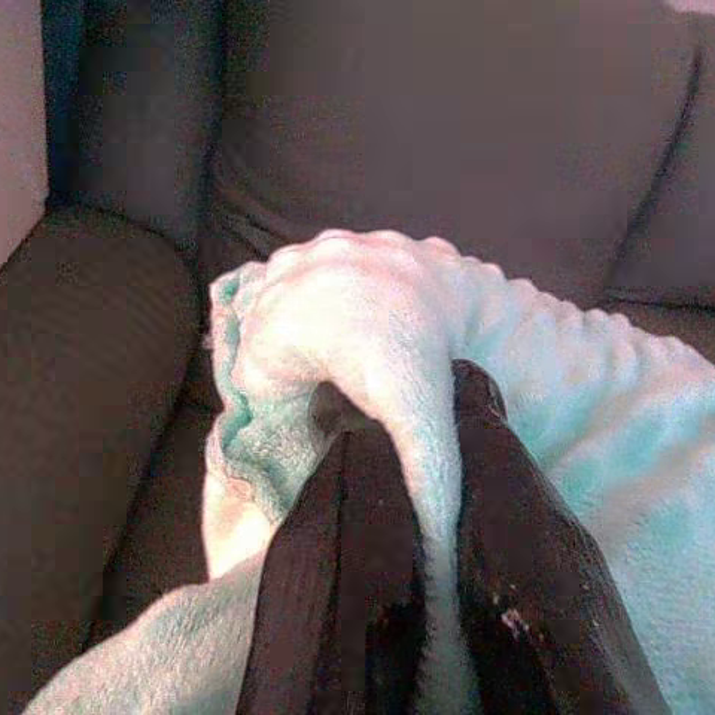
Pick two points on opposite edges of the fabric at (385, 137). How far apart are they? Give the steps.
Physical size ≈ 47.6 cm
Edge pixels: (222, 127), (662, 155)
Size in the image = √((662 - 222)² + (155 - 127)²) = 441 px
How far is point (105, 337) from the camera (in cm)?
47.8
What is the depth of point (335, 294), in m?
0.097
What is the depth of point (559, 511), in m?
0.067
